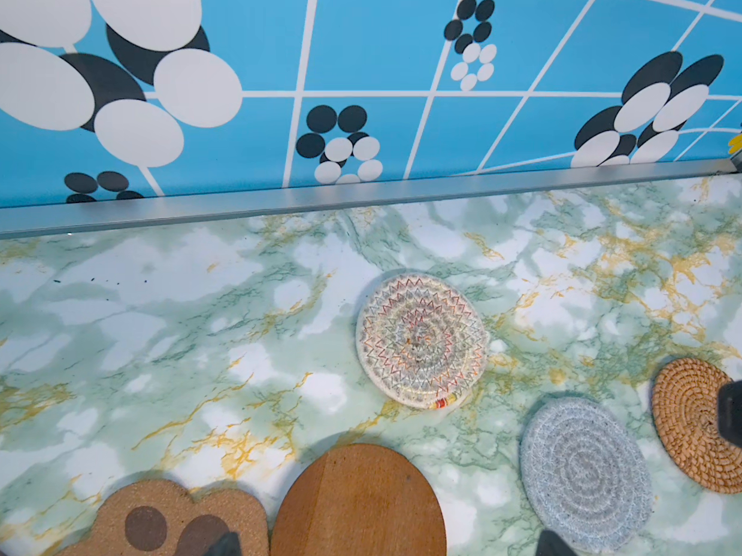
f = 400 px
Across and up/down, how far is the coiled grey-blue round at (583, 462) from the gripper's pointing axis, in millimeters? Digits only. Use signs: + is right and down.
(154, 137)
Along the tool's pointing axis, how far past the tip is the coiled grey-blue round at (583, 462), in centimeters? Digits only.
16.6
